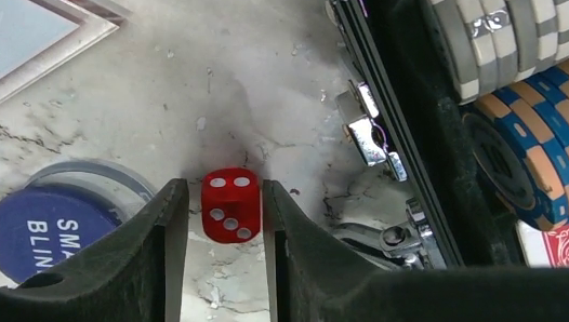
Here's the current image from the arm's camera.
Operator: Estimate the distance from the camera to the blue small-blind button at (x=58, y=224). Roughly is fine.
Robot: 15 centimeters
Operator: From the viewpoint of this shot, is the surface at (x=567, y=8) under 3 centimeters away? Answer yes or no.
Robot: no
Operator: camera distance: the surface at (x=434, y=72) less than the tiny red die at (x=230, y=206)? Answer yes or no.
Robot: yes
Operator: Which is the more faraway one, the surface at (x=318, y=269) or the surface at (x=68, y=70)?
Robot: the surface at (x=68, y=70)
Operator: Does the camera see the surface at (x=511, y=68) at a greater distance than the surface at (x=321, y=77)? Answer yes or no.
Robot: no
Operator: How far off is the tiny red die at (x=230, y=206) from the blue small-blind button at (x=58, y=224)? Roughly is fine.
Robot: 6 centimeters
Operator: Camera-to-surface at (x=64, y=249) range? Roughly is fine.
Robot: 15 centimeters
Operator: Could you tell me how far apart the surface at (x=64, y=249) and the surface at (x=68, y=70) really are? Roughly is fine.
Robot: 6 centimeters
